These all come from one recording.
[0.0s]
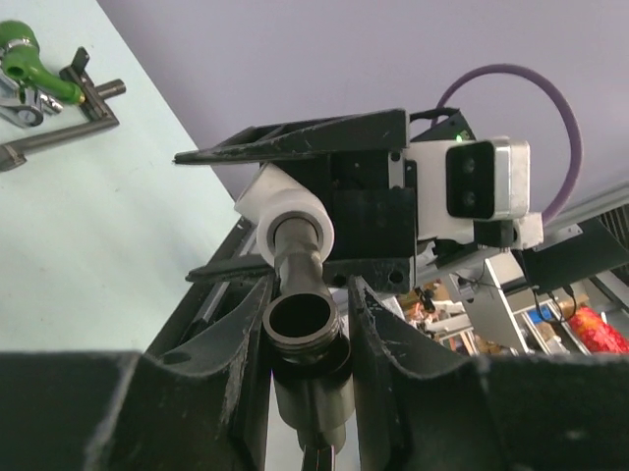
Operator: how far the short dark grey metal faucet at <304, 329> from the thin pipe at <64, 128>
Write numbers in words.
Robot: Forty-nine centimetres.
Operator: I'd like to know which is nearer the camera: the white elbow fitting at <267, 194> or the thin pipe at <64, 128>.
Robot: The white elbow fitting.
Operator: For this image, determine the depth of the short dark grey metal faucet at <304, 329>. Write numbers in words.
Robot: Twelve centimetres.
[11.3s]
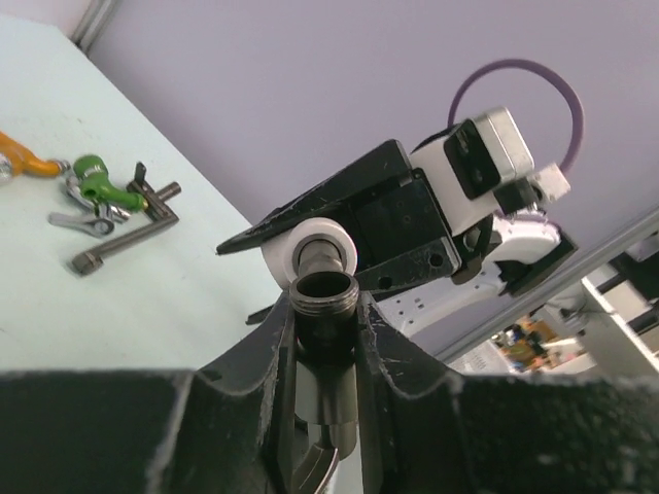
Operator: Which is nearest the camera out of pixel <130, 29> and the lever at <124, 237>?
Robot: The lever at <124, 237>.
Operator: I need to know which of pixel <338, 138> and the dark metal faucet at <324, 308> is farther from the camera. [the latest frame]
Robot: Pixel <338, 138>.
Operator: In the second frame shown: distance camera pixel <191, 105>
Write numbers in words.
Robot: Eighty-three centimetres.
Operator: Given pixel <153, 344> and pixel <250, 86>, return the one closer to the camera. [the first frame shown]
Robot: Pixel <153, 344>.
